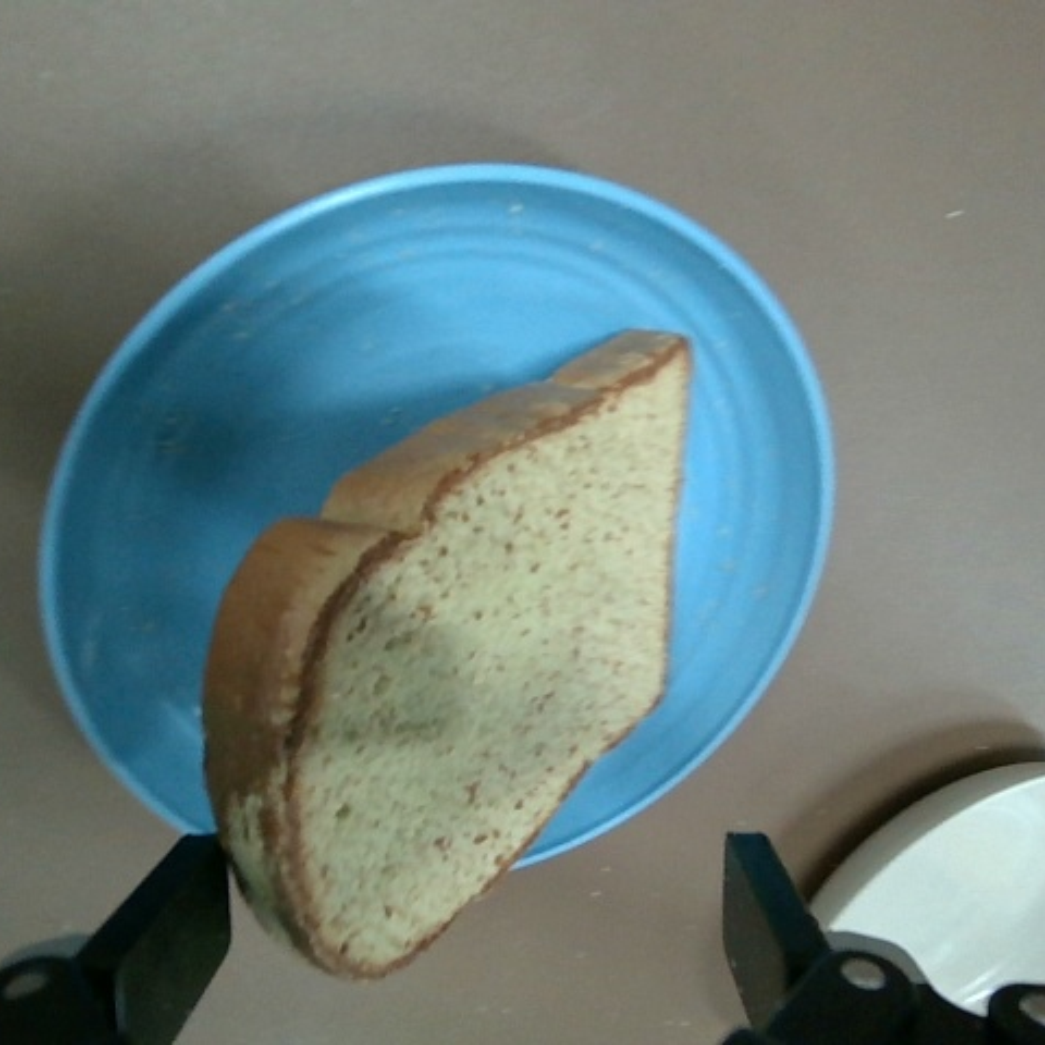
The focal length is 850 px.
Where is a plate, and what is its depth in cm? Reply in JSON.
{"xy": [406, 294], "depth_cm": 19.4}
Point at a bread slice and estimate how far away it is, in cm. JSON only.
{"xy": [434, 647], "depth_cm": 15.5}
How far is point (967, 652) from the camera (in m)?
0.336
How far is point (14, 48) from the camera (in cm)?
15.8
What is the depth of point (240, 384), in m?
0.191
